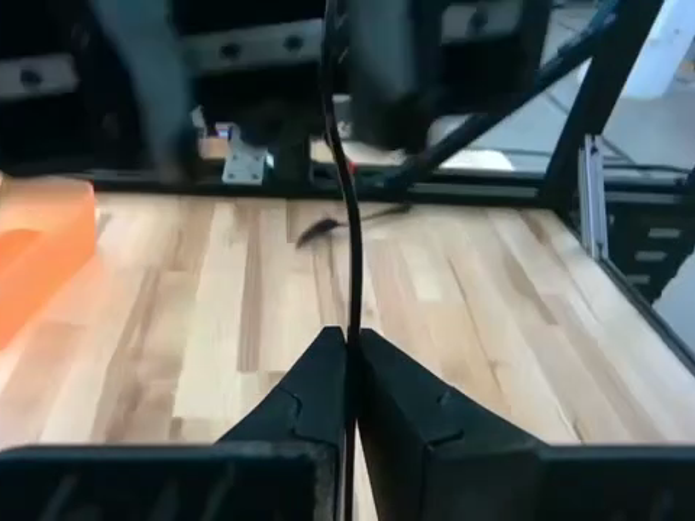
Question: Say which is nearer to the lens: pixel column 20, row 424 or pixel column 235, row 216.
Answer: pixel column 20, row 424

Question: Report the depth value at pixel column 520, row 398. Give it in cm. Number only.
Answer: 39.5

Question: i need the depth for the dark grey fork at column 319, row 227
Give it in cm. Number only.
Answer: 54.5

Question: is pixel column 248, row 489 closer than 2 cm to the camera
True or false?
Answer: False

